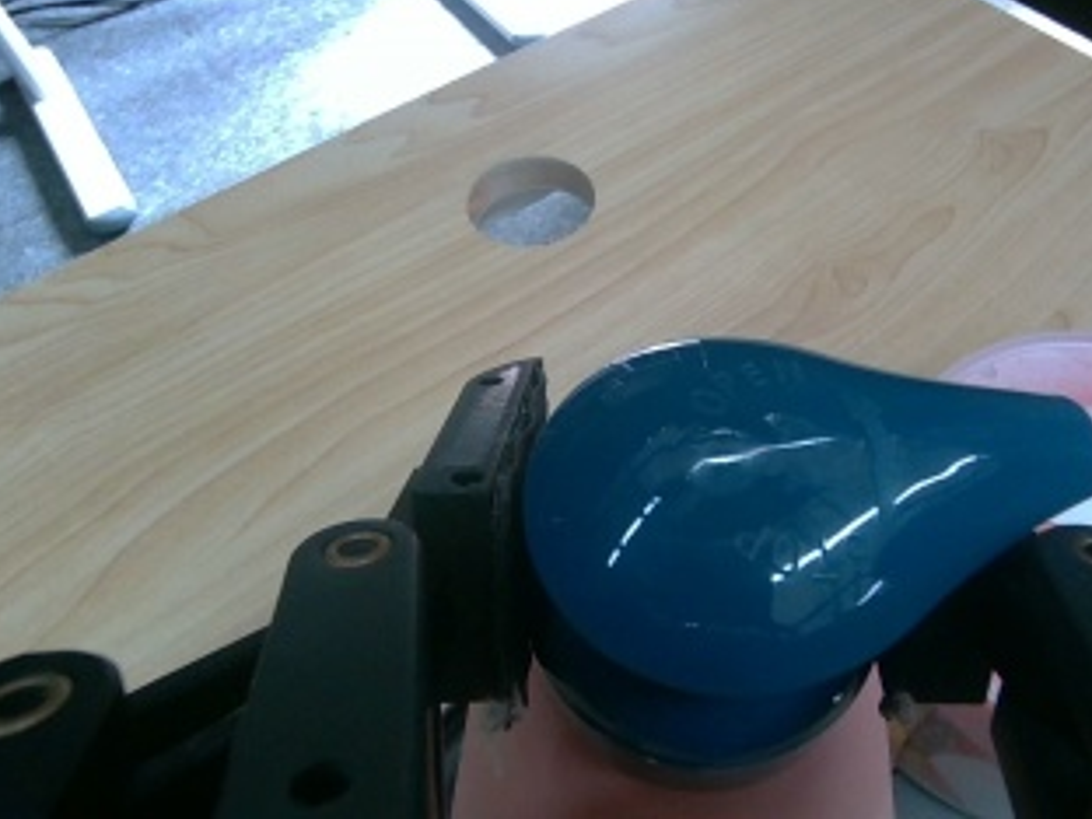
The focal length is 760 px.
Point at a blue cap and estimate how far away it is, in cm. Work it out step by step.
Pixel: (785, 519)
Endpoints: (652, 351), (898, 639)
Apparent size = √((898 - 652)² + (639 - 351)²) = 379 px
True size ≈ 3.8 cm
Depth = focal length × true size / apparent size = 760 × 3.8 / 379 = 7.6 cm
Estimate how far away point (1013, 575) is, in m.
0.074
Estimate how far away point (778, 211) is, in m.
0.291
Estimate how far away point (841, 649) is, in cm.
7.0
